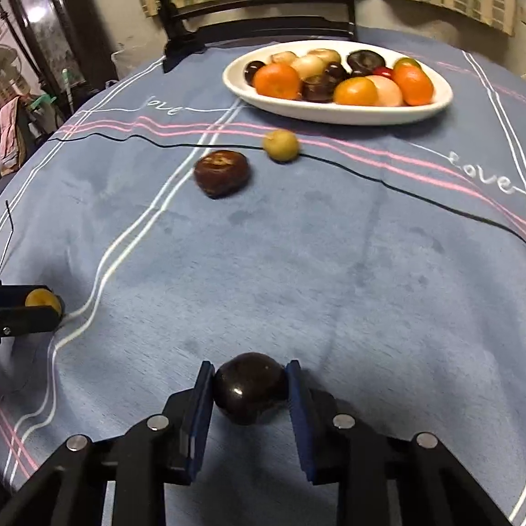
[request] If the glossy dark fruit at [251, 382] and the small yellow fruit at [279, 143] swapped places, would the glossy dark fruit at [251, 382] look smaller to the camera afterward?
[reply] Yes
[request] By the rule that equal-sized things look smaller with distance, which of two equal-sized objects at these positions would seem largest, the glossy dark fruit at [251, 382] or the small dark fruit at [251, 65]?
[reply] The glossy dark fruit
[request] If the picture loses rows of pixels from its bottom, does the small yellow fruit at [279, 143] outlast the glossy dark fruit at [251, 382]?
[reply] Yes
